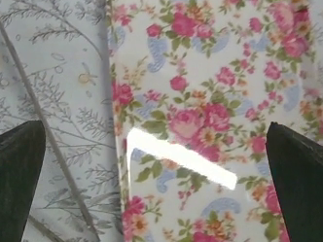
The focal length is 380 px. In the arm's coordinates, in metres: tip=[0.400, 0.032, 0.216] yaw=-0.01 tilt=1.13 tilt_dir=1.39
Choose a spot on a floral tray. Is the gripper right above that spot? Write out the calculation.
Floral tray: at (207, 72)
Spot straight below the gripper: (86, 153)
Error right in the picture ~ 0.110 m
Error up in the picture ~ 0.078 m
Picture right, in the arm's axes = (cos(yaw), sin(yaw)) = (cos(-0.01), sin(-0.01)) = (1.000, -0.010)
Picture up, in the arm's axes = (-sin(yaw), cos(yaw)) = (0.010, 1.000)
Move = error right * picture right + error up * picture up = 0.110 * (1.000, -0.010) + 0.078 * (0.010, 1.000) = (0.111, 0.077) m
Target = tip + move = (0.400, 0.032) + (0.111, 0.077) = (0.511, 0.109) m
Distance to move = sqrt(0.111**2 + 0.077**2) = 0.135 m
Lined up (within 0.02 m)? 0.135 >= 0.02, so no
